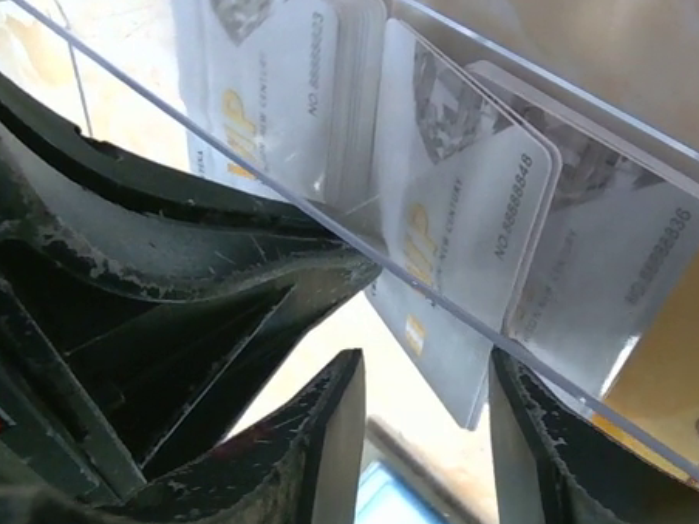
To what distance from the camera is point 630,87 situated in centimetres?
11.5

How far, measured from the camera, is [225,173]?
0.619 ft

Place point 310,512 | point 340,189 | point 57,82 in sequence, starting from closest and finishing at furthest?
point 310,512, point 340,189, point 57,82

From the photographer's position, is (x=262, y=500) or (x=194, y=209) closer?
(x=262, y=500)

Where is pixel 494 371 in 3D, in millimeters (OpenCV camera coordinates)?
(30, 23, 135)

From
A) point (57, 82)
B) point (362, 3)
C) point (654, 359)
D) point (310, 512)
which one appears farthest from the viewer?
point (57, 82)

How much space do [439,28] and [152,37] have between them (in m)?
0.114

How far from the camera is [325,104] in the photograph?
0.148m

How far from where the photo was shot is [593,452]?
0.277 ft

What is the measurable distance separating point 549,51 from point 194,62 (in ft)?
0.297

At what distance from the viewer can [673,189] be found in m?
0.107

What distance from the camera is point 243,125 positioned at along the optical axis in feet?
0.558

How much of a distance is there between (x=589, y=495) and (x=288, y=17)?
0.113 m

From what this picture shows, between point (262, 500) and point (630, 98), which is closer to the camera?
point (262, 500)

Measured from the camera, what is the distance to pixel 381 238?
16.2cm

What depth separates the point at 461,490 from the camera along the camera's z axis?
233mm

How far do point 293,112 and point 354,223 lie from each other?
3.0cm

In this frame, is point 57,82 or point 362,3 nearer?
point 362,3

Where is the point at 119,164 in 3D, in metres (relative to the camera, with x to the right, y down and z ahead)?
(-0.041, -0.018, 0.128)

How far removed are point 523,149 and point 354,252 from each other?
59mm

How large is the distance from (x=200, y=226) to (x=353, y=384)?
4.2 cm

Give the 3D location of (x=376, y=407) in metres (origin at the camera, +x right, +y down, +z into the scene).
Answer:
(0.010, 0.053, 0.244)

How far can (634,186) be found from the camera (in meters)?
0.110
